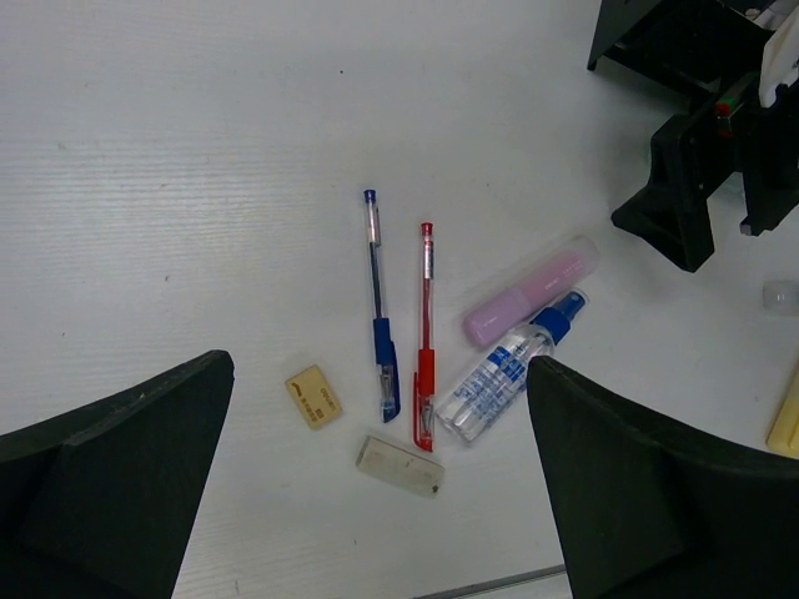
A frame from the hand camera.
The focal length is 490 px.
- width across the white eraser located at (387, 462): 22 mm
